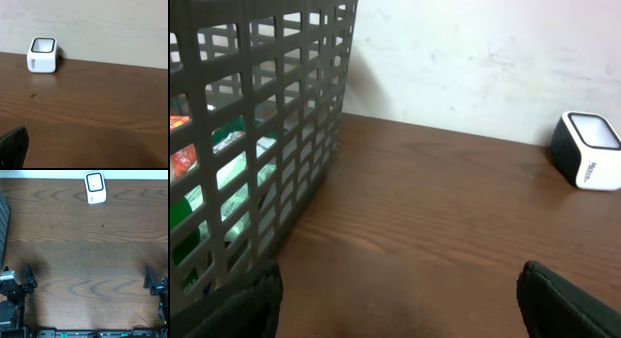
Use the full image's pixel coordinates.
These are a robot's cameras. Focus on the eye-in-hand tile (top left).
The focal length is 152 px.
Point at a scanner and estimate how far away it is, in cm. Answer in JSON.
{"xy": [41, 55], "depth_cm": 47.0}
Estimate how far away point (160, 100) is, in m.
0.42
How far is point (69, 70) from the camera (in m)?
0.53
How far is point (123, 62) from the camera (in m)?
0.59
